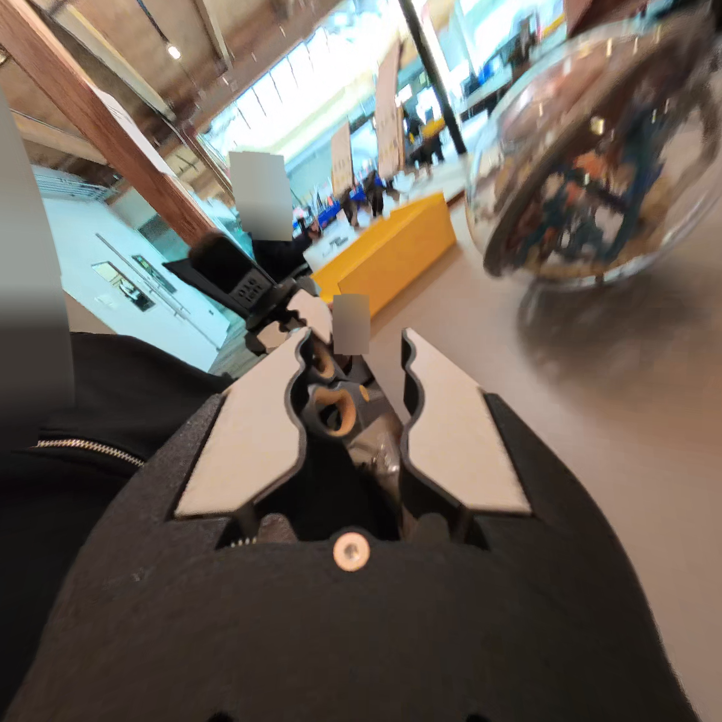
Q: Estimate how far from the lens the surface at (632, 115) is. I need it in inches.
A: Somewhere near 8.1 inches.
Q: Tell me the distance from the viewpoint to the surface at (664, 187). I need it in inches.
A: It's about 9.0 inches away.
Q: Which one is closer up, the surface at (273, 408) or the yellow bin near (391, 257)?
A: The surface at (273, 408) is closer to the camera.
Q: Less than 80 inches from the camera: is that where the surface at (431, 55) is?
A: Yes.
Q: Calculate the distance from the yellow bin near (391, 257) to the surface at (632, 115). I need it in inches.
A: They're about 15.3 inches apart.
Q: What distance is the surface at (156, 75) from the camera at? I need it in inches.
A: The depth is 170.5 inches.
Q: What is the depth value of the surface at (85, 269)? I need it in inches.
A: 148.5 inches, roughly.
